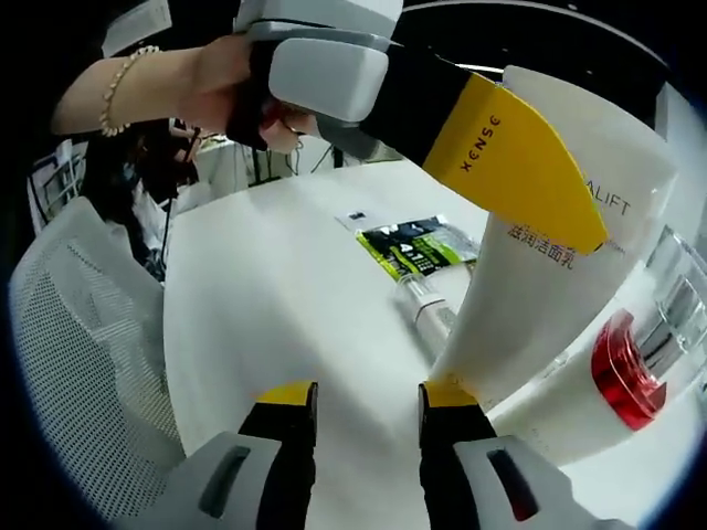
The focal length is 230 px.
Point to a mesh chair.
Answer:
(77, 332)

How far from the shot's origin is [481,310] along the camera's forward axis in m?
0.078

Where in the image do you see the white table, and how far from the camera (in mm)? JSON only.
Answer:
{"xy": [288, 286], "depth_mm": 234}

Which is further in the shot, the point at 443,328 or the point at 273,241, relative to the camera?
the point at 273,241

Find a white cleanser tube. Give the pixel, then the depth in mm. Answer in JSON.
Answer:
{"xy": [554, 298], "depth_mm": 55}

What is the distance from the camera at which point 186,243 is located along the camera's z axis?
294 millimetres

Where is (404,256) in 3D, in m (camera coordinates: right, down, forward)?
(0.045, -0.021, 0.281)

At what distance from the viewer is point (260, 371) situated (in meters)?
0.159

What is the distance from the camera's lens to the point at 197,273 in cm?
24.1

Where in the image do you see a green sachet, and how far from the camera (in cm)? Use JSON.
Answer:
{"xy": [418, 247], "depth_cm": 29.5}

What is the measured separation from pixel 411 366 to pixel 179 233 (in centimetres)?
43.7

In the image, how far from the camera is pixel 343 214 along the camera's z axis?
36.7cm

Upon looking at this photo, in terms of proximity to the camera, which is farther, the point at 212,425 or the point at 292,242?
the point at 292,242

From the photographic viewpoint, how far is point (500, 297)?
0.228 feet

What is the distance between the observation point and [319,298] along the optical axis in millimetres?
224

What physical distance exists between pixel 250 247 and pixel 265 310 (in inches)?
4.89

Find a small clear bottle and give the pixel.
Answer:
(425, 309)

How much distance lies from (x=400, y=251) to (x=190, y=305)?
10.31 inches

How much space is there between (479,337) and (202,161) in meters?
1.986

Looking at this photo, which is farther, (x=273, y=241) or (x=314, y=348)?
(x=273, y=241)

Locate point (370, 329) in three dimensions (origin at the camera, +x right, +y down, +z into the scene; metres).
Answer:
(0.002, 0.049, 0.199)

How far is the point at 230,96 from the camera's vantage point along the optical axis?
7.8cm
